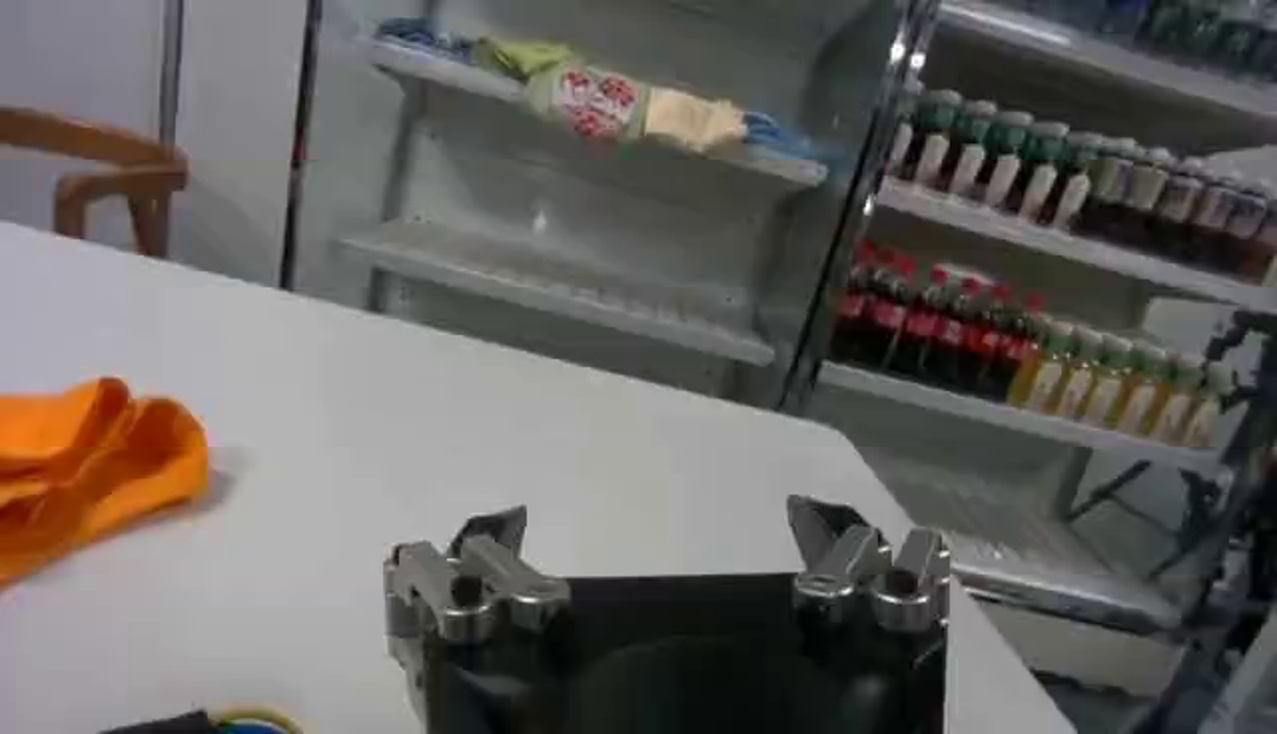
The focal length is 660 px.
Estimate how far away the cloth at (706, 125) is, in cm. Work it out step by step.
Real size ≈ 18.1 cm
Opposite edges: (648, 113), (745, 134)
Size in the image = √((745 - 648)² + (134 - 113)²) = 99 px
Depth = focal length · real size / size in the image = 660 · 18.1 / 99 = 120.7 cm
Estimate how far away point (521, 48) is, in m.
1.186
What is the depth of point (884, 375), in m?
1.290
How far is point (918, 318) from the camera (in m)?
1.327
